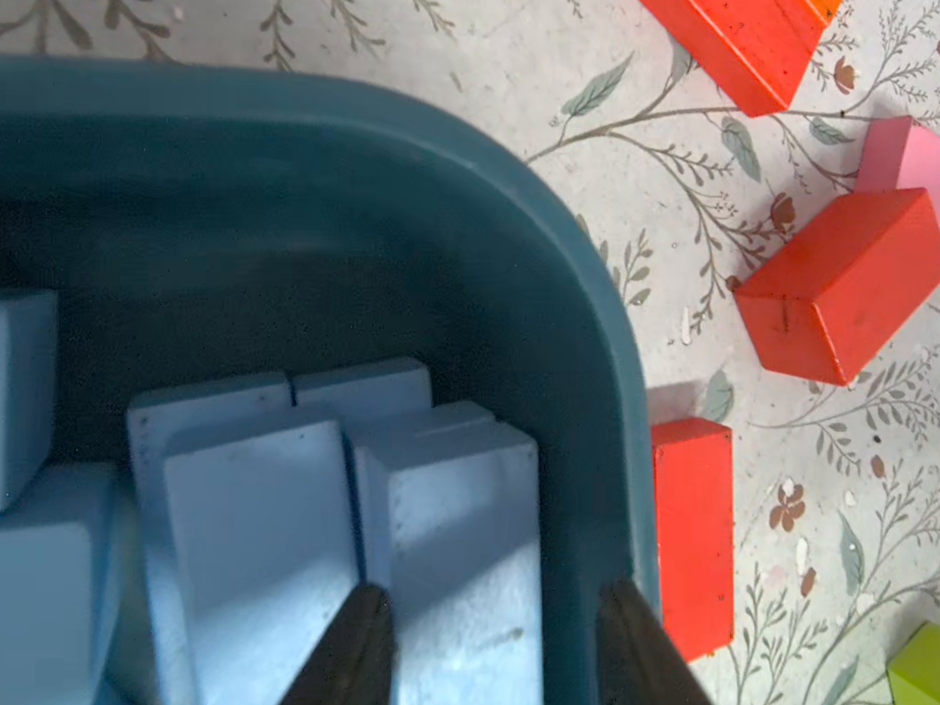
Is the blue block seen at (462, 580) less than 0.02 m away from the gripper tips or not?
Yes
